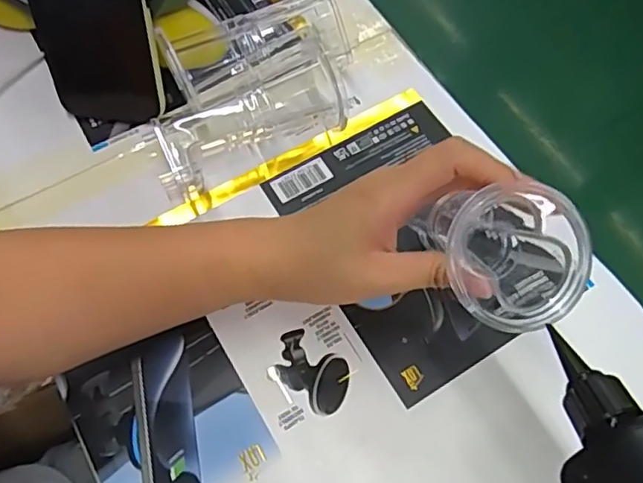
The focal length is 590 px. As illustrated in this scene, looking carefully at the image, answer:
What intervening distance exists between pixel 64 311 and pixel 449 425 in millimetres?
228

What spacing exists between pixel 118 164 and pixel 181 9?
0.398 feet

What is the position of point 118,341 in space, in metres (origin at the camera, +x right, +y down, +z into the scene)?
(-0.118, 0.058, 0.347)

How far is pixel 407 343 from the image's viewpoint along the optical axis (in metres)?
0.37

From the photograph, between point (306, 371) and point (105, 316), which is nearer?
point (105, 316)

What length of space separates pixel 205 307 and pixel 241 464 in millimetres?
94

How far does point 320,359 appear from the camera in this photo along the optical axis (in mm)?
371

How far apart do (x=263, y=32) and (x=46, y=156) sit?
0.595 feet

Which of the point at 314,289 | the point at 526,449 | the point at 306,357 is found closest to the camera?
the point at 314,289

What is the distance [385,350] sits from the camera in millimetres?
373

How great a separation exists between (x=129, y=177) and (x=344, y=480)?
247mm

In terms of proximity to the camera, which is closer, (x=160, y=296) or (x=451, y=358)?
(x=160, y=296)

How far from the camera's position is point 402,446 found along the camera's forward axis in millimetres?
346

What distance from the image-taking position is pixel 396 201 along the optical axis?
277 millimetres

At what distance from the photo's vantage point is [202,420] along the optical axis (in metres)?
0.35

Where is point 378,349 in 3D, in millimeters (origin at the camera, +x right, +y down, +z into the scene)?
(36, 68, 374)

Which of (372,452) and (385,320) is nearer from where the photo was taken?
(372,452)

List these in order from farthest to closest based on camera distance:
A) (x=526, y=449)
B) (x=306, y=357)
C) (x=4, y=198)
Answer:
(x=4, y=198), (x=306, y=357), (x=526, y=449)

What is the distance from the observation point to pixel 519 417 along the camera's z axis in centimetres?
34.6

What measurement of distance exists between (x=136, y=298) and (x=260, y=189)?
133 millimetres

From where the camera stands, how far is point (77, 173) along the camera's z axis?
1.392 feet

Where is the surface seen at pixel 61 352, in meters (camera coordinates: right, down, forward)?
(-0.146, 0.062, 0.334)

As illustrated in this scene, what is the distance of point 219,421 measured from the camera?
35.4 cm
